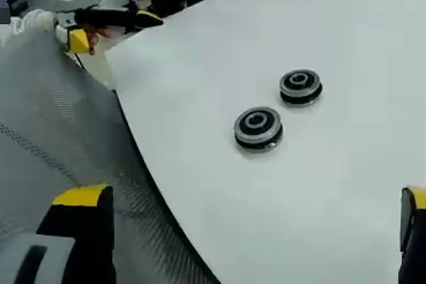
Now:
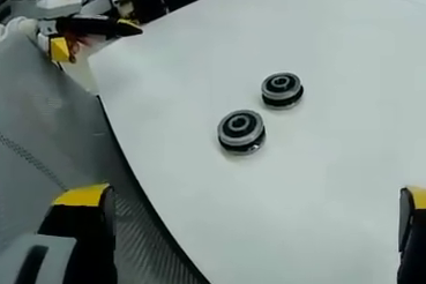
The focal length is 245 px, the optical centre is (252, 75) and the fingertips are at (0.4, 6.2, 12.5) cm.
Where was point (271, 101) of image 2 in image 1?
[289, 98]
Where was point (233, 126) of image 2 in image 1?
[250, 123]
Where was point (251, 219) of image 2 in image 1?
[264, 218]
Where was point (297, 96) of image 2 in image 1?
[315, 94]
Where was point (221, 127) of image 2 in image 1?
[237, 124]
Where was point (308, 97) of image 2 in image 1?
[326, 95]
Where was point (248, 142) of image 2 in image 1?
[265, 140]
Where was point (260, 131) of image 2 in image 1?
[277, 128]
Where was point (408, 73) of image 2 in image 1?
[425, 72]
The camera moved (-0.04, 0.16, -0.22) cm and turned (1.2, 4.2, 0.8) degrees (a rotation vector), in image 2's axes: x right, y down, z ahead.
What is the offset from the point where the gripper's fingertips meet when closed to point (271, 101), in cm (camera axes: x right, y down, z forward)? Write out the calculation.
In image 1: (289, 98)
Lens distortion: small
Without the rotation = (289, 98) rotated by (-1.2, -4.2, -0.8) degrees = (271, 103)
Parallax in y = 103 - 101 = 2 px, too small to triangulate
Estimated depth ≈ 24.4 cm
Right of the camera = (x - centre x) * depth / focal length = (271 - 252) * 24.4 / 245 = 1.9 cm
Down from the camera = (y - centre y) * depth / focal length = (101 - 75) * 24.4 / 245 = 2.6 cm
Offset = (right, down, depth) - fingertips = (1.9, 2.6, 24.4) - (0.4, 6.2, 12.5) = (1.5, -3.6, 11.9) cm
Would closing now pinch that exact spot? no
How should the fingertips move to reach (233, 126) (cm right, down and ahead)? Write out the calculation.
In image 1: (250, 123)
Lens distortion: small
Without the rotation = (250, 123) rotated by (-1.2, -4.2, -0.8) degrees = (233, 129)
Parallax in y = 129 - 126 = 3 px, too small to triangulate
Estimated depth ≈ 21.5 cm
Right of the camera = (x - centre x) * depth / focal length = (233 - 252) * 21.5 / 245 = -1.7 cm
Down from the camera = (y - centre y) * depth / focal length = (126 - 75) * 21.5 / 245 = 4.5 cm
Offset = (right, down, depth) - fingertips = (-1.7, 4.5, 21.5) - (0.4, 6.2, 12.5) = (-2.1, -1.7, 9.0) cm
Would closing now pinch that exact spot? no
